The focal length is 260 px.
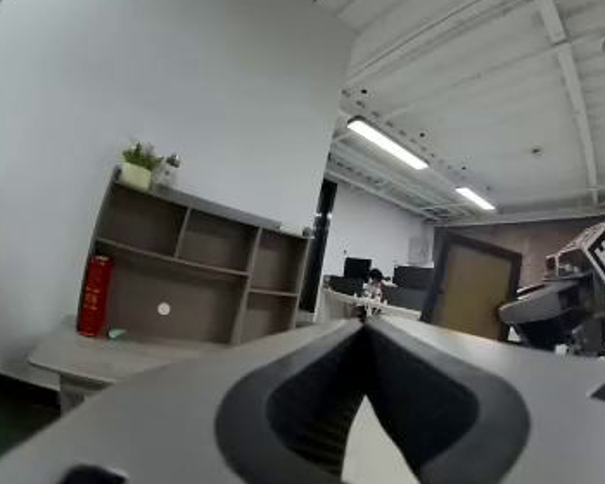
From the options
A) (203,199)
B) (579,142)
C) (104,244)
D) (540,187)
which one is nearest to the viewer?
(104,244)

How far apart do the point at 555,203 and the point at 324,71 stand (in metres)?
4.55

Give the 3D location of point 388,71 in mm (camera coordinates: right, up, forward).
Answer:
(702, 1444, 1828)

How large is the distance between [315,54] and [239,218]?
3.832ft

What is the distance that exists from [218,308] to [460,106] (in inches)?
100.56

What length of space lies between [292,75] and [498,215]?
15.277ft

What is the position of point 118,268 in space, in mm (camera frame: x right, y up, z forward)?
(-726, -125, 962)

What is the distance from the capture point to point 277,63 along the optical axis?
1.28m

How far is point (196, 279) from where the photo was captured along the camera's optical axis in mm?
1139

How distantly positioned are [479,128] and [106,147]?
10.056 feet

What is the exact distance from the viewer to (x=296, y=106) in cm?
137.0

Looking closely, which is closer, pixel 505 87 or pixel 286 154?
pixel 286 154

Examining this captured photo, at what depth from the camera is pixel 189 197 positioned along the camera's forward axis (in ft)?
3.63

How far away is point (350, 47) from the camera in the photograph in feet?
5.16

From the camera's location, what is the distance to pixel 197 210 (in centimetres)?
110.7

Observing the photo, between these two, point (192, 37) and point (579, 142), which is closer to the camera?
point (192, 37)

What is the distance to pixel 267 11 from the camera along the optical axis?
1203 millimetres

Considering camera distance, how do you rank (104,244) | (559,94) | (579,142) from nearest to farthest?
(104,244), (559,94), (579,142)

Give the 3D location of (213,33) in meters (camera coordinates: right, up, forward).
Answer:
(-0.503, 1.040, 1.070)

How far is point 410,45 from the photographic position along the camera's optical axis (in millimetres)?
1494

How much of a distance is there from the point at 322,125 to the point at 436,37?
1119 millimetres

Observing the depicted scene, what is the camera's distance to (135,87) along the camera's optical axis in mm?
928
